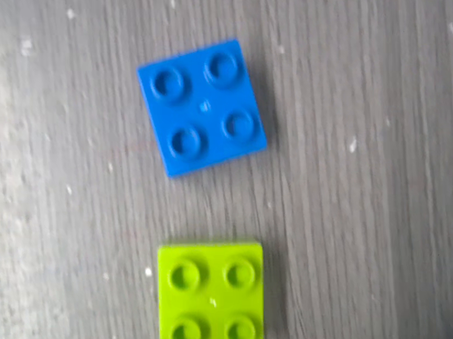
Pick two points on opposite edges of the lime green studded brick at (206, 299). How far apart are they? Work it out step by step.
True size ≈ 3.1 cm
Opposite edges: (159, 301), (262, 298)
Apparent size = sqrt((262 - 159)^2 + (301 - 298)^2) = 103 px
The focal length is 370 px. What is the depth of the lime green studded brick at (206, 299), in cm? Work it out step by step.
Distance = focal length * true size / apparent size = 370 * 3.1 / 103 = 11.1 cm
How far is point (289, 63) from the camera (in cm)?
12.9
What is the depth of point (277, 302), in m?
0.133
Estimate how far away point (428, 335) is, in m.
0.138
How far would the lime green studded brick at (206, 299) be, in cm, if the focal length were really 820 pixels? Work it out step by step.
Distance = focal length * true size / apparent size = 820 * 3.1 / 103 = 24.7 cm
